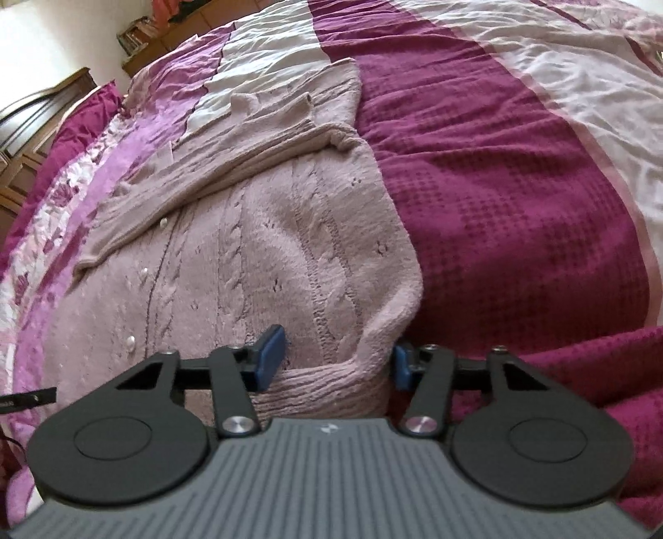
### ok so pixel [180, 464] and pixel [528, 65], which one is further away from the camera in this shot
pixel [528, 65]

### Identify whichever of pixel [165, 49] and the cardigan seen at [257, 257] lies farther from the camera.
pixel [165, 49]

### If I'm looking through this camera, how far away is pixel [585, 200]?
131 mm

